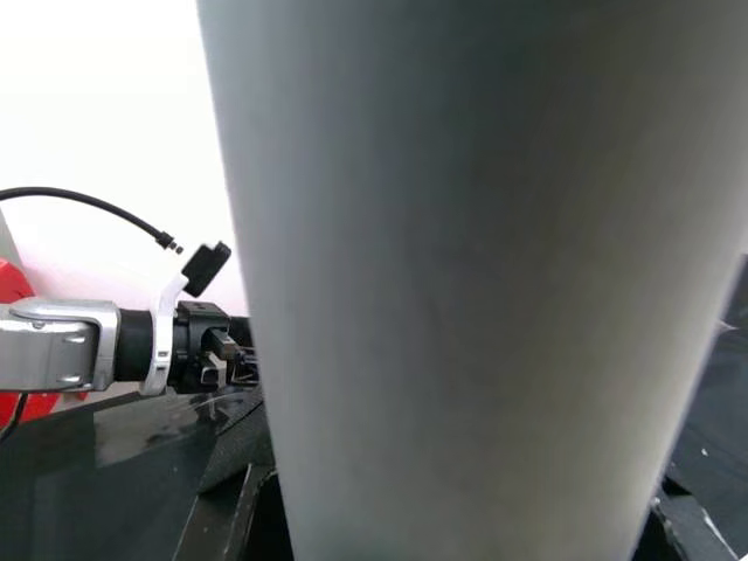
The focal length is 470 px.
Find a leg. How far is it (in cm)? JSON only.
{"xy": [469, 282], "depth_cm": 4.5}
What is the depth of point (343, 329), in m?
0.051
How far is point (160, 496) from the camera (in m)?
0.302
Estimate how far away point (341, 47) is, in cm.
4.1
